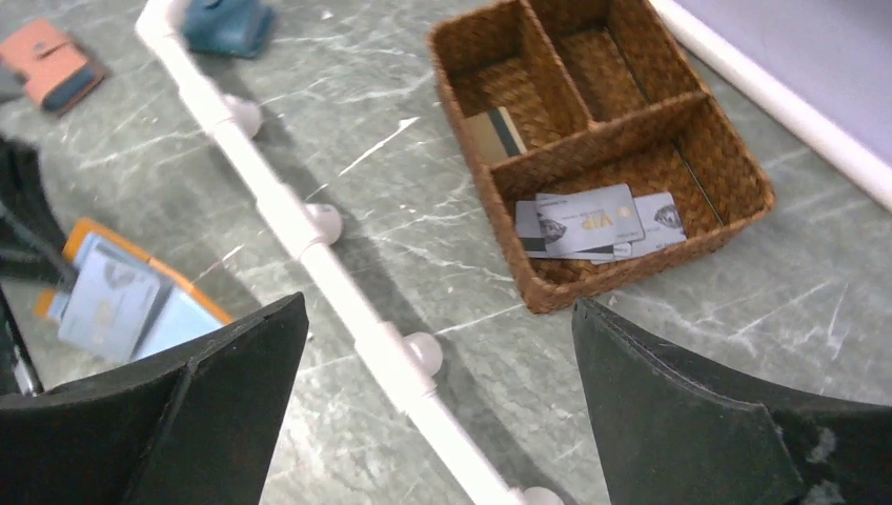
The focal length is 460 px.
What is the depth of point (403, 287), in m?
0.41
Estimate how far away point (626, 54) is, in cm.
45.6
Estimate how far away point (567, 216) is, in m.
0.41
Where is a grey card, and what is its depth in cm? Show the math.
Location: (116, 288)
Edge pixels: (73, 290), (145, 321)
Apparent span = sqrt((145 - 73)**2 + (321 - 290)**2) = 78 px
True span ~ 6.0 cm
Distance = focal length * true span / apparent span = 460 * 6.0 / 78 = 35.4 cm
